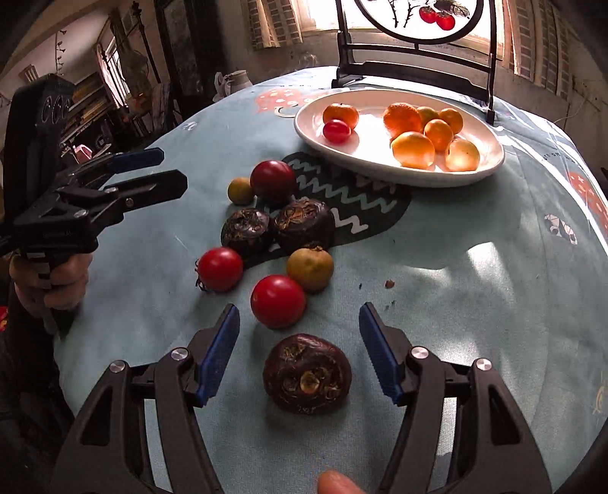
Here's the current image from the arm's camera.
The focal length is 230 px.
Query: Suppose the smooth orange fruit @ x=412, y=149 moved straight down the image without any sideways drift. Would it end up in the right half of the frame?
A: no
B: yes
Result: B
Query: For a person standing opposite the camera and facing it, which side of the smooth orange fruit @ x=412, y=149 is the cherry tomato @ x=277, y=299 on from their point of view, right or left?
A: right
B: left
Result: A
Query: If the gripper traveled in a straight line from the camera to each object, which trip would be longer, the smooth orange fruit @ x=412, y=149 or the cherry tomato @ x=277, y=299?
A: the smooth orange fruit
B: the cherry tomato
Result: A
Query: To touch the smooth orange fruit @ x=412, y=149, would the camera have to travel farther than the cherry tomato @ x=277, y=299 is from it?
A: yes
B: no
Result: A
